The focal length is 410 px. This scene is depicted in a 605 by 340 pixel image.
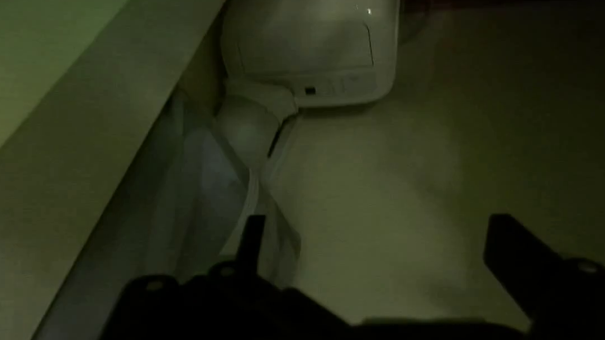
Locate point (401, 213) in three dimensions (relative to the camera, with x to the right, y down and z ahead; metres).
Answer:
(0.204, 0.090, 0.844)

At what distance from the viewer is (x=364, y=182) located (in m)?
0.903

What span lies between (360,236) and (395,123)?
0.999 feet

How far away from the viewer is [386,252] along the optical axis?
804 millimetres

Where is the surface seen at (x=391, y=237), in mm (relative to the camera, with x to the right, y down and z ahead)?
(179, 136, 819)

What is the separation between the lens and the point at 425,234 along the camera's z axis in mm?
808

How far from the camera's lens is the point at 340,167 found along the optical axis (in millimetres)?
939

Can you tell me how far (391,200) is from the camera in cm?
86.7

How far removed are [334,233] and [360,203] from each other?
0.088 metres

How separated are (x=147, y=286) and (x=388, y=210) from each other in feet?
2.562

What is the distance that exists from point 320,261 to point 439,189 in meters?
0.290

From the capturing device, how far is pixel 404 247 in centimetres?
80.3

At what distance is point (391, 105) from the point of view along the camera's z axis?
1013 mm

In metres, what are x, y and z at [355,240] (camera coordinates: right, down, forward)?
(0.107, 0.143, 0.831)

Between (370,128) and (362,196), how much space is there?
19.2 centimetres

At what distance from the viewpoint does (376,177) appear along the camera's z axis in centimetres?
90.6

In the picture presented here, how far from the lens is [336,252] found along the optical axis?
2.705 ft
